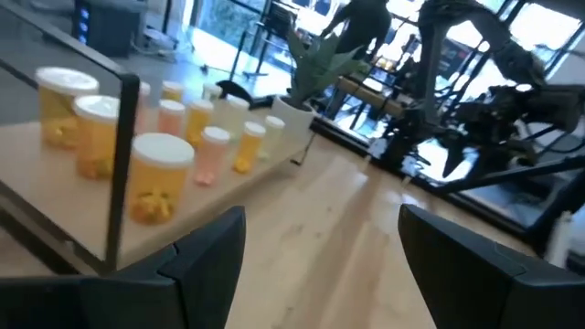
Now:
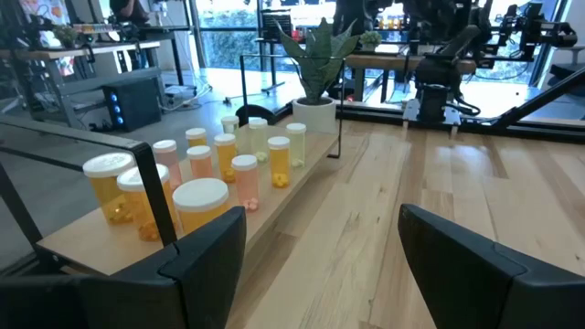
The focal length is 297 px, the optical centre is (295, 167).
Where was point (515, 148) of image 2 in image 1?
[449, 213]
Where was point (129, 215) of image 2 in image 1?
[71, 142]
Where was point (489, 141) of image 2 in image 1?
[431, 200]
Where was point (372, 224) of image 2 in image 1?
[312, 238]
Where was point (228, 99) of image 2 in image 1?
[206, 67]
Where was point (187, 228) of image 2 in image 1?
[139, 181]
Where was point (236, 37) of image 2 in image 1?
[236, 11]
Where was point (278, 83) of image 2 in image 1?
[261, 73]
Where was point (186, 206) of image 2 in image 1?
[145, 156]
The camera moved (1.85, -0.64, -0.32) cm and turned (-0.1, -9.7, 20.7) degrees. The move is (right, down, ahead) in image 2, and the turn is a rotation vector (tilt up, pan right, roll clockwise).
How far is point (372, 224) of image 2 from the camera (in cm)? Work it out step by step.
Same point in image 1: (312, 238)
Lens distortion: small
Corrected for the turn = (312, 238) rotated by (0.1, 9.7, -20.7) degrees = (387, 220)
Parallax in x = 387 - 372 = 15 px
Pixels from centre = 387 - 295 = 92 px
Depth = (focal length × move right - pixels from centre × move ahead) / parallax = (297 × 1.85 - 92 × (-0.32)) / 15 = (549.45 - (-29.44)) / 15 = 578.89 / 15 = 38.6 cm
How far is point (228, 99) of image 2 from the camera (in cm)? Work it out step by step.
Same point in image 1: (206, 67)
Lens distortion: small
Corrected for the turn = (206, 67) rotated by (0.1, 9.7, -20.7) degrees = (230, 98)
Parallax in x = 230 - 228 = 2 px, too small to triangulate
Estimated depth ≈ 345.8 cm
